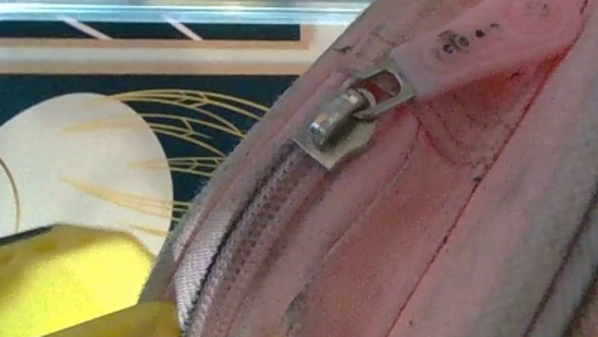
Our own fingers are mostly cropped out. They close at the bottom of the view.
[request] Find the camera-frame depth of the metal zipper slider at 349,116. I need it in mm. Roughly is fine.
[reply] 93
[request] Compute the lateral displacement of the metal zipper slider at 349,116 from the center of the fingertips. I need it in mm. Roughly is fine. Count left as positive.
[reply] -5
